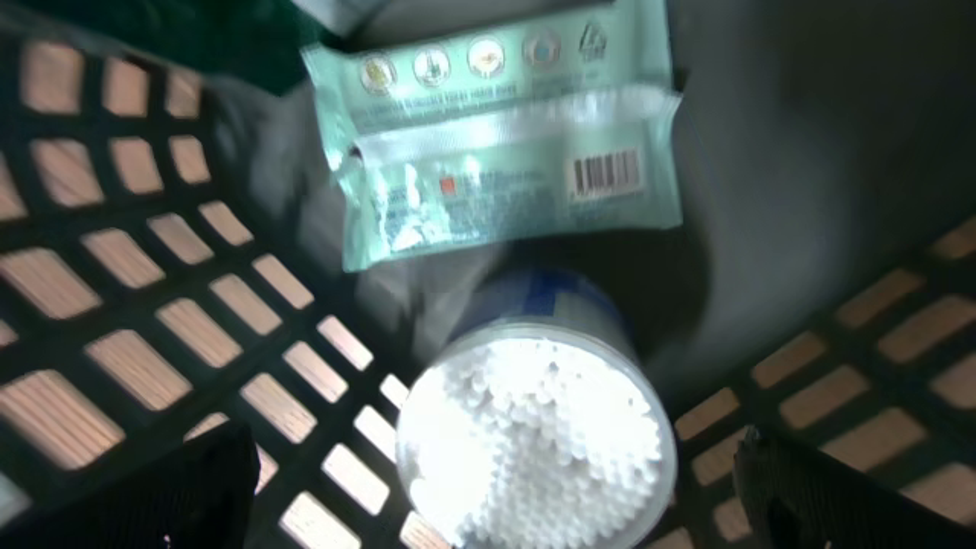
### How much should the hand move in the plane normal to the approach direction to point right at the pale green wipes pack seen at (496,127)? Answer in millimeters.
Right by 2 mm, up by 42 mm

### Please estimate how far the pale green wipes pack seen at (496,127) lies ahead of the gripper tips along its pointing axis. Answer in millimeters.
108 mm

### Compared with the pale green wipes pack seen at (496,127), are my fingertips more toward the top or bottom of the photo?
Bottom

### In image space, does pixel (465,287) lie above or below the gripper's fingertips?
Above

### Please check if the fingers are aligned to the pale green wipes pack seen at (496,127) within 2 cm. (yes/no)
No

